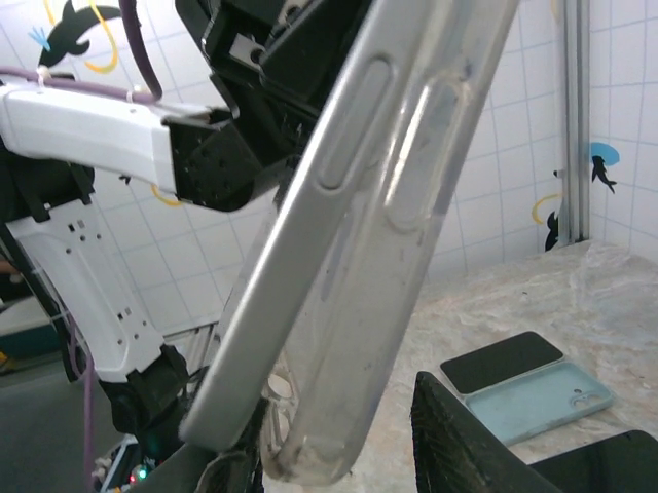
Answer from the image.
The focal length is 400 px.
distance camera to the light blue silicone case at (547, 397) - 463 mm
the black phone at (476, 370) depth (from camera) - 520 mm
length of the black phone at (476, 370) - 144 mm
